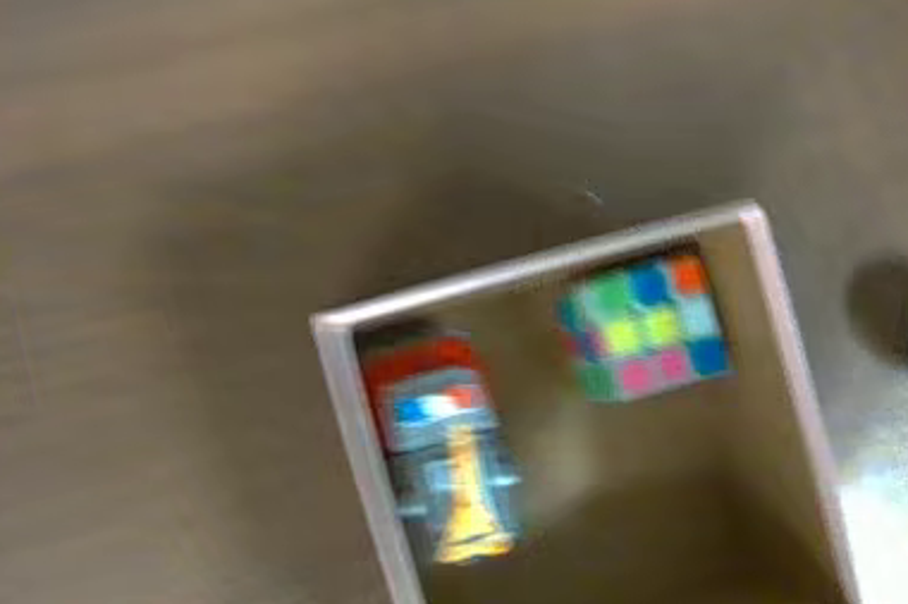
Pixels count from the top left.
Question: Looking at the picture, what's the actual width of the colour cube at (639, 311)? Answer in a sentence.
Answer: The estimated width of the colour cube at (639, 311) is 7.1 centimetres.

